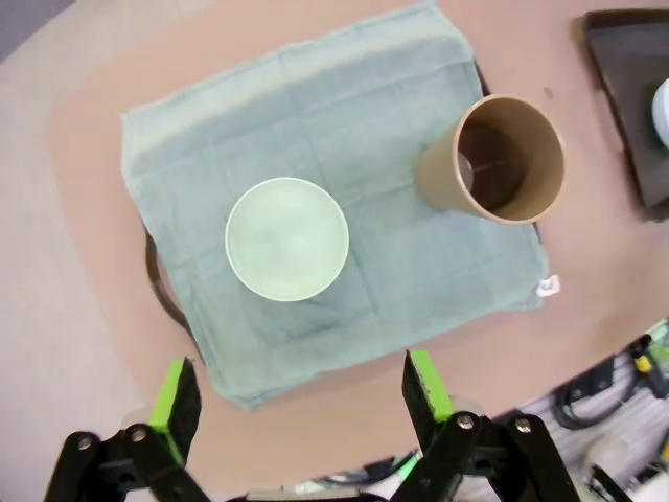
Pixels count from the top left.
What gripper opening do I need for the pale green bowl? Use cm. ~12 cm
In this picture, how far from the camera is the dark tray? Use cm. ~38 cm
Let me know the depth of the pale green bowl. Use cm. ~39 cm
